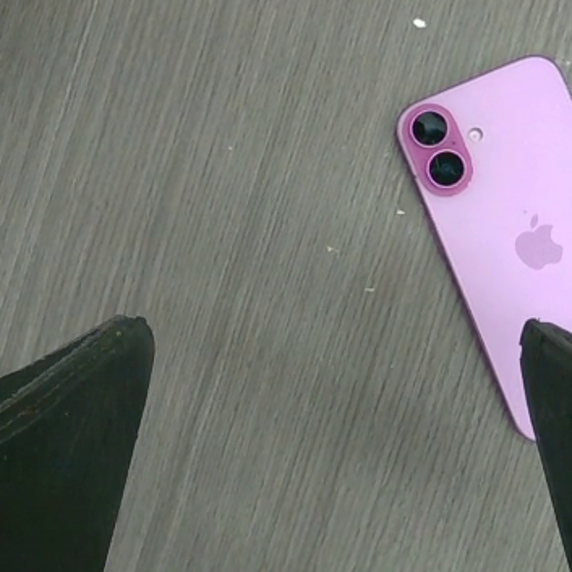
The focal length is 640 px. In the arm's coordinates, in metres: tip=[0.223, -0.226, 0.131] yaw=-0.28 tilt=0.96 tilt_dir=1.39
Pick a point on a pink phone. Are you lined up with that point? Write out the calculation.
Pink phone: at (527, 217)
Going straight down, the gripper lands at: (375, 319)
Gap right in the picture: about 0.061 m
Gap up in the picture: about 0.040 m
Picture right, in the arm's axes = (cos(yaw), sin(yaw)) = (cos(-0.28), sin(-0.28)) = (0.961, -0.276)
Picture up, in the arm's axes = (-sin(yaw), cos(yaw)) = (0.276, 0.961)
Move = gap right * picture right + gap up * picture up = 0.061 * (0.961, -0.276) + 0.040 * (0.276, 0.961) = (0.070, 0.022) m
Target = tip + move = (0.223, -0.226) + (0.070, 0.022) = (0.293, -0.204) m
Distance to move = sqrt(0.070^2 + 0.022^2) = 0.073 m
Lined up (within 0.02 m)? 0.073 >= 0.02, so no
